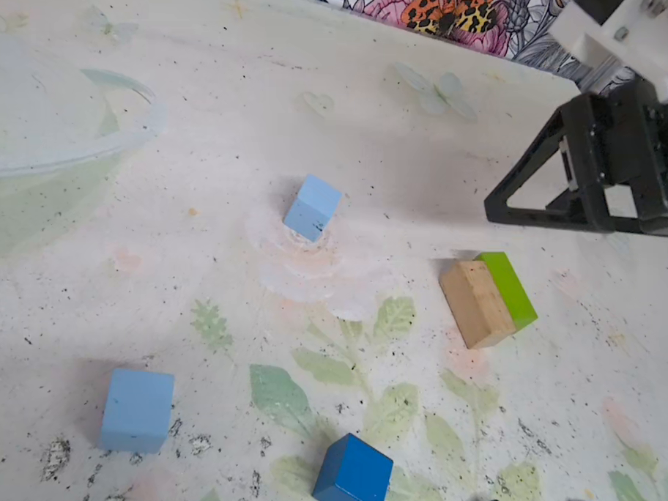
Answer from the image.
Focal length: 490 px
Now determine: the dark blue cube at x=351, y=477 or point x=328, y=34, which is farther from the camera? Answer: point x=328, y=34
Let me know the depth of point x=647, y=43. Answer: 11.1 in
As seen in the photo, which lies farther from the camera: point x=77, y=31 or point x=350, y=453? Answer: point x=77, y=31
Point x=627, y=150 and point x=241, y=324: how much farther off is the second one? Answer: 2.5 in
